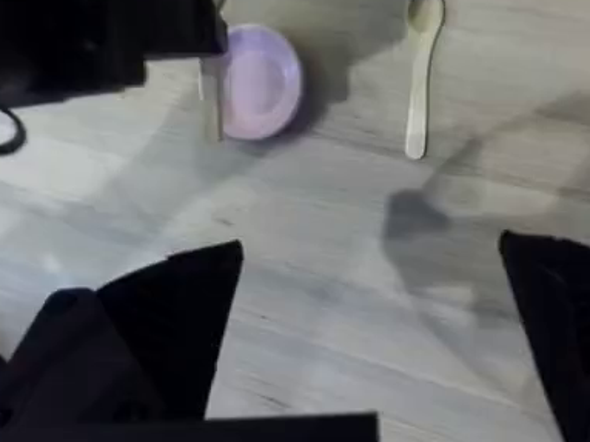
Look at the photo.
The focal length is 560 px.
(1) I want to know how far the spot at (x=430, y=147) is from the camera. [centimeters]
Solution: It's roughly 36.4 centimeters from the lens.
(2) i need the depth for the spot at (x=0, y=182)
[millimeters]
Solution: I'd say 502 millimeters.
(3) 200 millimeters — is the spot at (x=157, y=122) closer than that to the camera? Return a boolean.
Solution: false
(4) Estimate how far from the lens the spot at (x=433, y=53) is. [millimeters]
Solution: I'd say 354 millimeters.
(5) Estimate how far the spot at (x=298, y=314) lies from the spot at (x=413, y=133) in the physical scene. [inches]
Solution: Looks like 6.2 inches.
